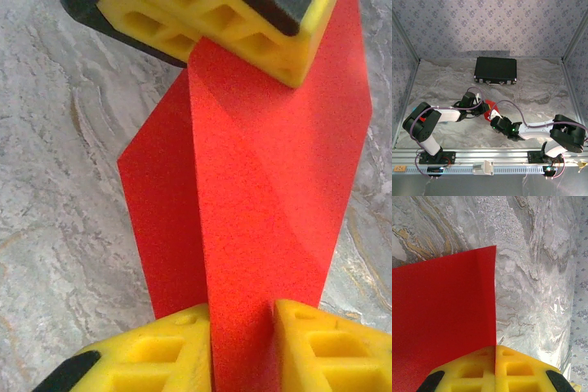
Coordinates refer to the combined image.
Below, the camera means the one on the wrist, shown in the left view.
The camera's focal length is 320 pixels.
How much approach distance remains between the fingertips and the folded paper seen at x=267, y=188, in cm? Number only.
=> 1.7
